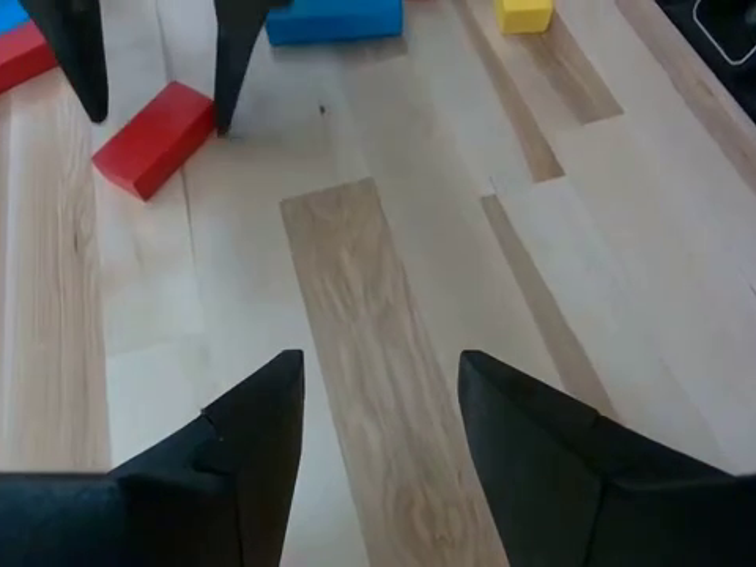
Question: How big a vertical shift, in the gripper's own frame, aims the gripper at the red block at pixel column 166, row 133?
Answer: Up: 42 millimetres.

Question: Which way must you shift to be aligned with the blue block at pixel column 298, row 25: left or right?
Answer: Left.

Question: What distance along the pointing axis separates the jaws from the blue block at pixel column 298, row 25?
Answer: 210 millimetres.

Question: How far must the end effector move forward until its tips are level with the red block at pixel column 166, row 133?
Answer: 158 millimetres.

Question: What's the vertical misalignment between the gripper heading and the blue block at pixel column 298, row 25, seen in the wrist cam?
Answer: Up: 95 millimetres.

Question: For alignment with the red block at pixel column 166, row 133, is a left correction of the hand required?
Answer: Yes.

